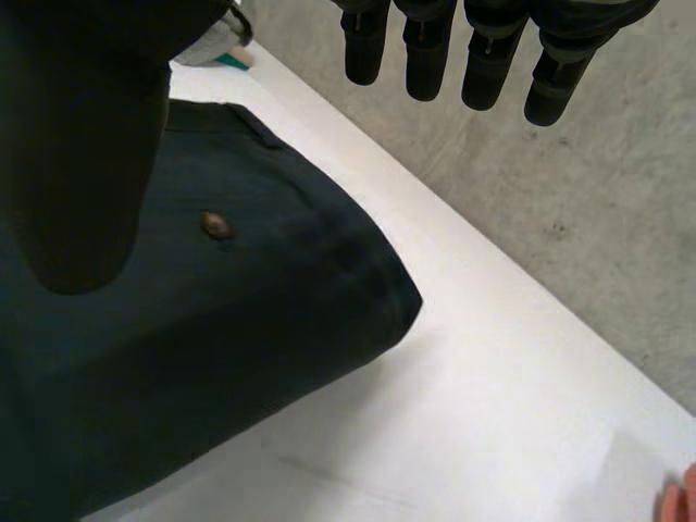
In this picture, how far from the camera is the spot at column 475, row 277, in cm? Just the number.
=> 49
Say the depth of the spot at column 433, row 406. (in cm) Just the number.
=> 28
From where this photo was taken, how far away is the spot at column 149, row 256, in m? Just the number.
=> 0.17
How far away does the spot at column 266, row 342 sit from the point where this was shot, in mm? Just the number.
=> 187
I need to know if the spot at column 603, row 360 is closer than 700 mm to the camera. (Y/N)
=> Y
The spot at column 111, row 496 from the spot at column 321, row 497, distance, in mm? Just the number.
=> 91
